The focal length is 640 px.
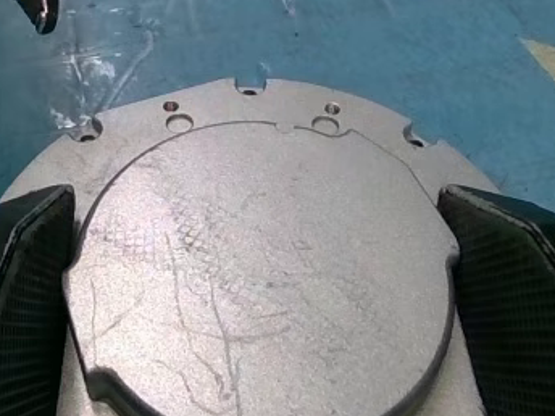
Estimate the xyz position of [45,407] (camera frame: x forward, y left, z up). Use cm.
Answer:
(7.9, 2.9, -2.5)

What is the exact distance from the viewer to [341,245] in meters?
0.094

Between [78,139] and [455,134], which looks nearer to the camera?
[78,139]

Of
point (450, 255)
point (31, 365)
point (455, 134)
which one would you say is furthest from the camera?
point (455, 134)

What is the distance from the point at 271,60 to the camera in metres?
0.198

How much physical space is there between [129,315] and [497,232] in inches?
1.96

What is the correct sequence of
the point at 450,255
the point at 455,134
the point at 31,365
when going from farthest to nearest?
the point at 455,134
the point at 450,255
the point at 31,365

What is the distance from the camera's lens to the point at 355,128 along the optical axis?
11.4 cm

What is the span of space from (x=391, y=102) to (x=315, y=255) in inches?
4.30

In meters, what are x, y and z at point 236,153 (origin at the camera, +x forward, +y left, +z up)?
(0.102, 0.007, 0.009)

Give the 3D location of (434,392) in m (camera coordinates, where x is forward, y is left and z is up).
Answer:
(0.089, -0.020, -0.024)

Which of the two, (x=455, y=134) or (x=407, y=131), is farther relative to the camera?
(x=455, y=134)

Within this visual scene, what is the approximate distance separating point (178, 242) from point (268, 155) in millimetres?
22

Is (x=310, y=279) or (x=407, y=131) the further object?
(x=407, y=131)

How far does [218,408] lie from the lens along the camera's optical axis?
0.076 m

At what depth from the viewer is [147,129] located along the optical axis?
0.109 m

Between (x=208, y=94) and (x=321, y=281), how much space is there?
1.72 inches

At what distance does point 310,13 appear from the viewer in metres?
0.214

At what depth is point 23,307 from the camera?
7.4 centimetres

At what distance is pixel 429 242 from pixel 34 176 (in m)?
0.062

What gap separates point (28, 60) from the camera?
188mm

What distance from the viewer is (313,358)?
0.082 meters

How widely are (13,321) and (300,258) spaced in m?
0.039
